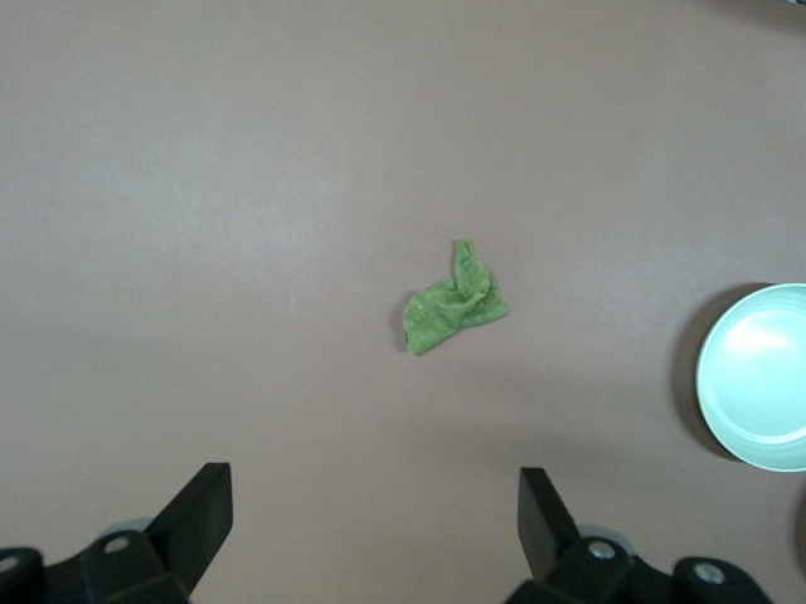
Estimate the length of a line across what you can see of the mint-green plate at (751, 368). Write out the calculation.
True size ~ 17.9 cm
Edges: (751, 295), (751, 463)
Size in pixels = 463 - 295 = 168 px
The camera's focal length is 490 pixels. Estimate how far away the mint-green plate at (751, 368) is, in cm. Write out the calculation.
Distance = focal length * true size / size in pixels = 490 * 17.9 / 168 = 52.2 cm
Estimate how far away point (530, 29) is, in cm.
50.9
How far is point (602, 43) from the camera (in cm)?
51.2
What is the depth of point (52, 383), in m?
0.51
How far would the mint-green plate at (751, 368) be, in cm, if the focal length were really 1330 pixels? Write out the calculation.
Distance = focal length * true size / size in pixels = 1330 * 17.9 / 168 = 141.7 cm
